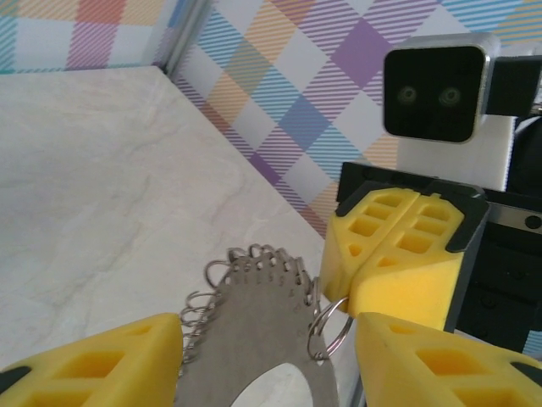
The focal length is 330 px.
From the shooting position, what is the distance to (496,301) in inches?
5.78

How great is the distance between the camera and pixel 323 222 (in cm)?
77.8

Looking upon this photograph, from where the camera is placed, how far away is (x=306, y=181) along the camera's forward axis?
0.761 m

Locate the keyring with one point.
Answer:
(255,250)

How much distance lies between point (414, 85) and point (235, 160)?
1.847ft

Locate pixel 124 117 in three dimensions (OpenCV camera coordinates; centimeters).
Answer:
(-25.0, -15.4, 58.5)

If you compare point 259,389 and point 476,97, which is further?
point 259,389

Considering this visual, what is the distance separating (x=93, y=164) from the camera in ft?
1.593

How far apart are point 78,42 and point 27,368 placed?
0.658m

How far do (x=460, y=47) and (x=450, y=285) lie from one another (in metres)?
0.095

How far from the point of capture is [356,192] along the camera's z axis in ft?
0.494

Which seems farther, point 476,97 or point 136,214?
point 136,214

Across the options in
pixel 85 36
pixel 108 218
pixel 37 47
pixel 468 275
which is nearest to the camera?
pixel 468 275

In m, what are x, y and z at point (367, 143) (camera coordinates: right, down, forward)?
(0.202, -0.122, 0.666)

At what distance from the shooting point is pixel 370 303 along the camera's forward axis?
0.347 feet

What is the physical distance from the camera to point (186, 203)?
54.4 cm

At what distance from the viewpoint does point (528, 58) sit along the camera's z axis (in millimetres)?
127

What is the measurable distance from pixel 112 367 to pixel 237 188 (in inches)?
22.72
